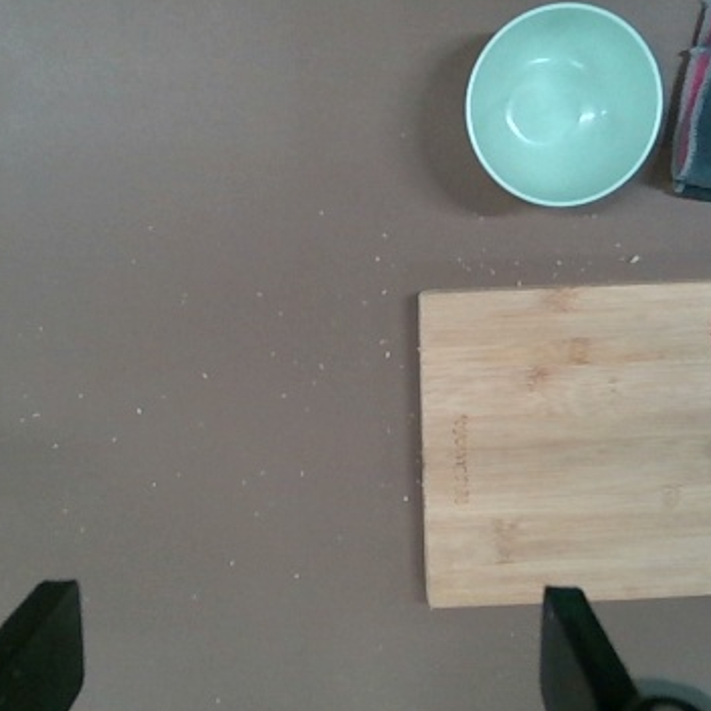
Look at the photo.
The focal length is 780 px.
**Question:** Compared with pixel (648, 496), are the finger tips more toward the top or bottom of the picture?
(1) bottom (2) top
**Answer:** 1

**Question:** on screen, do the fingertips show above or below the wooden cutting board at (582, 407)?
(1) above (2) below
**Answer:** 2

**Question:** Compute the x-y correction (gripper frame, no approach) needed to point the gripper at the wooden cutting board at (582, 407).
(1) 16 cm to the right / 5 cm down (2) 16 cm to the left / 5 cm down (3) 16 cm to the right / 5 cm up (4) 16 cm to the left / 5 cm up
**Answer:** 1

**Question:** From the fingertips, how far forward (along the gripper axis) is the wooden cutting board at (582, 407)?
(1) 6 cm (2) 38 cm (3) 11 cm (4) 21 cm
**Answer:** 2

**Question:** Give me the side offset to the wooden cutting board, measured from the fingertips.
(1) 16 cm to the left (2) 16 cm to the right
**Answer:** 2

